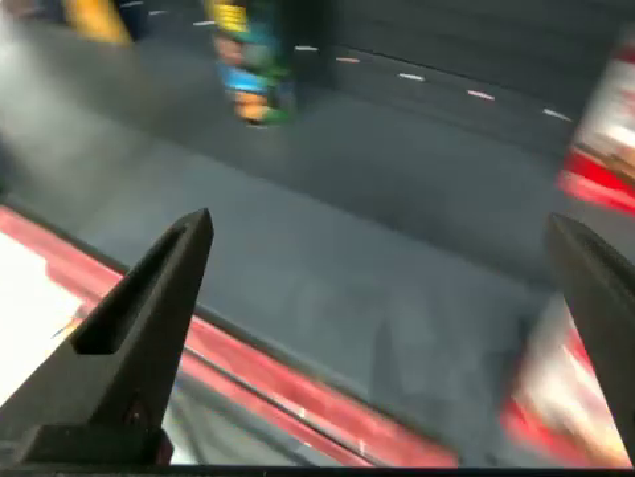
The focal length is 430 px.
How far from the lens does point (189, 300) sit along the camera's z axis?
10.8 cm

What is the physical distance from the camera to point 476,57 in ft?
1.156

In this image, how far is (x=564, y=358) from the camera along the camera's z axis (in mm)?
195

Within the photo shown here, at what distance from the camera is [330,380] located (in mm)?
317

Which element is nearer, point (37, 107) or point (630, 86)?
point (630, 86)

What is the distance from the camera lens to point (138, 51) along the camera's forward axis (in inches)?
22.14

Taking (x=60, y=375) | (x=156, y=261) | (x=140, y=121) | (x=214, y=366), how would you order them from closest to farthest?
(x=60, y=375) → (x=156, y=261) → (x=214, y=366) → (x=140, y=121)

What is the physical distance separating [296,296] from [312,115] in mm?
207

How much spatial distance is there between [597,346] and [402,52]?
352mm

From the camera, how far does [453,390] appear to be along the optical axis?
29.5 centimetres

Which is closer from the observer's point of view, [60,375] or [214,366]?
[60,375]

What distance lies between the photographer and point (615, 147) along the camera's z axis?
0.311 metres

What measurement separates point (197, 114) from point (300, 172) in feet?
0.486

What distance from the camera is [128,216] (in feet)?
1.368

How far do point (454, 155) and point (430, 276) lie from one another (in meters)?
0.135

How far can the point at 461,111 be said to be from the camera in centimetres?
40.4

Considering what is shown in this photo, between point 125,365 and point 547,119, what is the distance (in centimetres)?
39.7

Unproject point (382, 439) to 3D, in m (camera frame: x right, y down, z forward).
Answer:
(0.047, 0.142, 0.302)

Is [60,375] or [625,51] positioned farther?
[625,51]

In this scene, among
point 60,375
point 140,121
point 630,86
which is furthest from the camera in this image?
point 140,121

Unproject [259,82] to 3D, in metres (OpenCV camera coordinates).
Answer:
(-0.057, -0.156, 0.435)

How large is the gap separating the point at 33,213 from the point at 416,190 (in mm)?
367

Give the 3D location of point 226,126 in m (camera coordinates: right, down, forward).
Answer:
(-0.096, -0.120, 0.466)
